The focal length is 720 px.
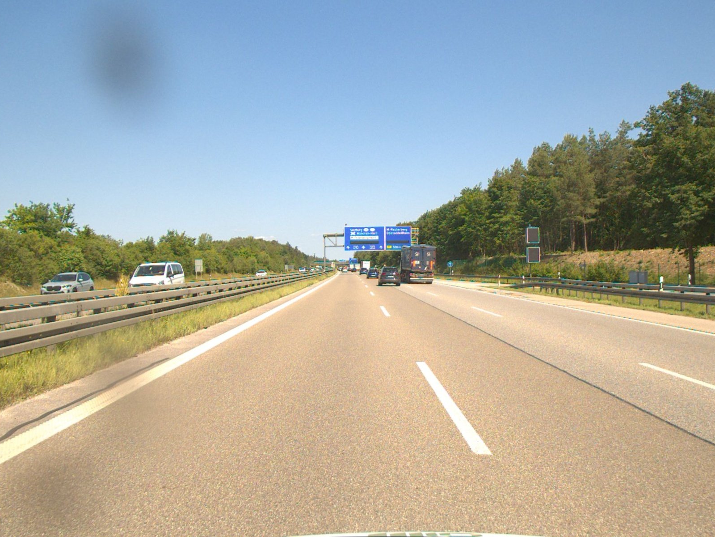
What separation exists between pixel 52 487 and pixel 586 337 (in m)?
12.9

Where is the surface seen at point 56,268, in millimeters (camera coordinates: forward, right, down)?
(75139, -30713, -34)

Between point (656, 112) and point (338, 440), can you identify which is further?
point (656, 112)

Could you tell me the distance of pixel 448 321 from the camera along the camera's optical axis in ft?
66.0

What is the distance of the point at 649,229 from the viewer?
194 feet

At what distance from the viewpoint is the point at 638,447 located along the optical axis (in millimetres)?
6175

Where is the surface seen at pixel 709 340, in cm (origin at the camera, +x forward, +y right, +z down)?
(1535, 762, 149)

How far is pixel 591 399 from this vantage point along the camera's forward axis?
27.5 feet

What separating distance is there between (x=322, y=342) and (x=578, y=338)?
18.6ft

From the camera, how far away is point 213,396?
336 inches

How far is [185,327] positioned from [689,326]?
13.0 metres

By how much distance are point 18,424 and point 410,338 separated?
9.55 metres

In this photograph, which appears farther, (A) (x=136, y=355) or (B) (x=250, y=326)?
(B) (x=250, y=326)

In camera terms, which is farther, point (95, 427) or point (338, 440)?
point (95, 427)

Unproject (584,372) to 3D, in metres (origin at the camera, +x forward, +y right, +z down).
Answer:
(10.72, 3.41, 1.48)

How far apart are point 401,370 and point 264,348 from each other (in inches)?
151

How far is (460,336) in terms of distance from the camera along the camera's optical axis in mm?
16298

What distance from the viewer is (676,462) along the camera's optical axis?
5.69 metres

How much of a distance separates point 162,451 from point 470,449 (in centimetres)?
256

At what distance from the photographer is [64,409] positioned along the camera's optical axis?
788 cm

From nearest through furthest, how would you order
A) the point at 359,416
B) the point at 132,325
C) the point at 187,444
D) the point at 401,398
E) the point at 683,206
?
the point at 187,444, the point at 359,416, the point at 401,398, the point at 132,325, the point at 683,206

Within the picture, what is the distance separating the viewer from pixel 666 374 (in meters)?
10.4

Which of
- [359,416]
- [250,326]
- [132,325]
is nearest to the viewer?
[359,416]
